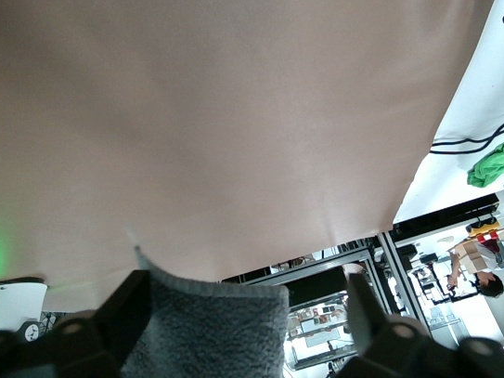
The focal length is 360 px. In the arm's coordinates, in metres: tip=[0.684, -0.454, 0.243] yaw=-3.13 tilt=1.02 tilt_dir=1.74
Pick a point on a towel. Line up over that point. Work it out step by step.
Towel: pixel (208, 329)
Where the gripper would land: (249, 295)
Error right in the picture ≈ -0.019 m
Error up in the picture ≈ 0.013 m, after correcting for the viewing angle (in raw pixels, the point is below the landing spot)
Picture right, in the arm's axes = (cos(yaw), sin(yaw)) = (cos(-3.13), sin(-3.13)) = (-1.000, -0.012)
Picture up, in the arm's axes = (-sin(yaw), cos(yaw)) = (0.012, -1.000)
Move = error right × picture right + error up × picture up = -0.019 × (-1.000, -0.012) + 0.013 × (0.012, -1.000) = (0.019, -0.013) m
New position = tip + move = (0.684, -0.454) + (0.019, -0.013) = (0.703, -0.467) m
Distance to move = √(0.019² + (-0.013)²) = 0.023 m
Lined up before moving (within 0.02 m)? 0.023 ≥ 0.02, so no
